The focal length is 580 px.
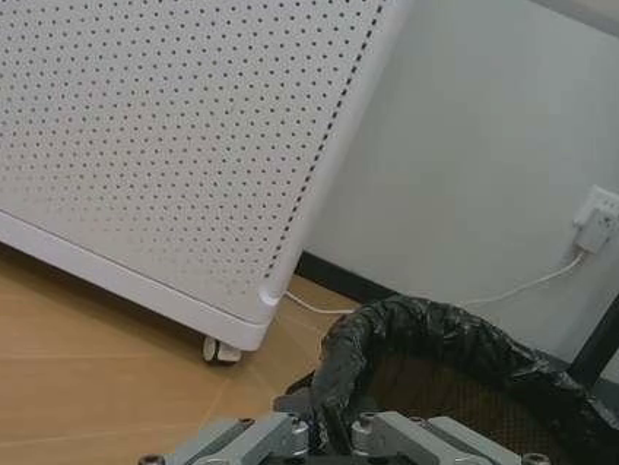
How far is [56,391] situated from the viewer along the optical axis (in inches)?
25.40

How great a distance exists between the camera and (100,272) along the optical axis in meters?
0.779

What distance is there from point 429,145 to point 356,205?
194 millimetres

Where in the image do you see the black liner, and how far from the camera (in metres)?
[453, 339], 0.276 metres

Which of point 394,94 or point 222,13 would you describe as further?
point 394,94

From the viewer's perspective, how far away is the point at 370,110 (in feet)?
3.893

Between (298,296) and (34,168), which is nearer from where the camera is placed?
(34,168)

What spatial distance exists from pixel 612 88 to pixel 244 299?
0.838 m

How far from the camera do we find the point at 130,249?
768 mm

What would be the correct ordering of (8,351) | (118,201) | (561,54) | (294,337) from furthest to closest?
(561,54), (294,337), (118,201), (8,351)

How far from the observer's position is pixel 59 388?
25.69 inches

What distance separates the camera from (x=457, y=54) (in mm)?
1151

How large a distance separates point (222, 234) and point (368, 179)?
551 mm

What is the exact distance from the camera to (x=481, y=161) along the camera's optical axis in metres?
1.190

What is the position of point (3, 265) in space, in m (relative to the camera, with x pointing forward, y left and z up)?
(0.845, 0.458, -0.049)

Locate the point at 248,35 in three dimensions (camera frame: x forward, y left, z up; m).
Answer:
(0.686, 0.071, 0.228)

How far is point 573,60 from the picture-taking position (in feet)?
3.694

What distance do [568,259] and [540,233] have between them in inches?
3.21
